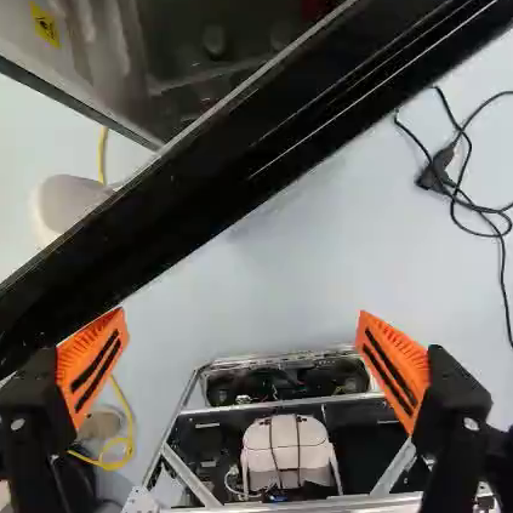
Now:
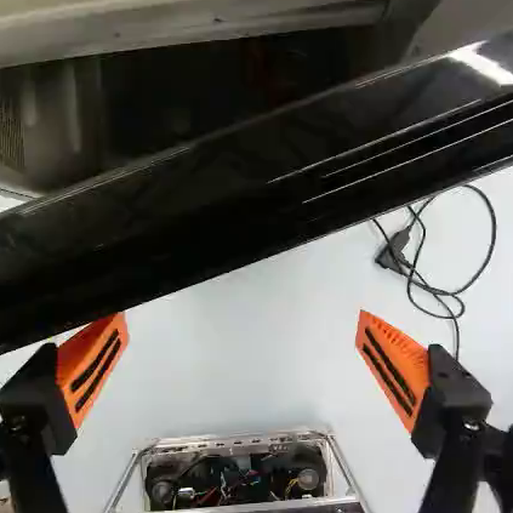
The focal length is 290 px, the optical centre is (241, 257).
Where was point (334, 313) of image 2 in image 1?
[372, 239]
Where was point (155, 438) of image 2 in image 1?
[212, 357]
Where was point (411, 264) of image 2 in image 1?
[455, 183]
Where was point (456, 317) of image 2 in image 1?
[503, 234]
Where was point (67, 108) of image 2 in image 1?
[114, 28]
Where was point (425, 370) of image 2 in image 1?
on the gripper
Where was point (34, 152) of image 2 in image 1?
[96, 67]
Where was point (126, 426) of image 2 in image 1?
[183, 350]
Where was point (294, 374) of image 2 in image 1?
[334, 299]
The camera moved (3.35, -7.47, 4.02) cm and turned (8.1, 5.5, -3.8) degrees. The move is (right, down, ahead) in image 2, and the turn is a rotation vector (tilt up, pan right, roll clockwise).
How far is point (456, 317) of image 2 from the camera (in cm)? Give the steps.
In image 1: (503, 234)
Lens distortion: small
With the camera's turn undone = (503, 234) rotated by (-8.1, -5.5, 3.8) degrees = (457, 291)
Parallax in y = 291 − 317 = -26 px
Pixels from centre = 291 − 257 = 34 px
Depth = (focal length × move down − pixels from centre × move ahead) / parallax = (290 × (-7.47) − 34 × 4.02) / (-26) = (-2166.3 − 136.68) / (-26) = -2302.98 / (-26) = 88.6 cm
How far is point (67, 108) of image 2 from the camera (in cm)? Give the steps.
In image 1: (114, 28)
Lens distortion: small
With the camera's turn undone = (114, 28) rotated by (-8.1, -5.5, 3.8) degrees = (107, 72)
Parallax in x = 107 − 67 = 40 px
Pixels from centre = 107 − 241 = -134 px
Depth = (focal length × move right − pixels from centre × move ahead) / parallax = (290 × 3.35 − (-134) × 4.02) / 40 = (971.5 − (-538.68)) / 40 = 1510.18 / 40 = 37.8 cm
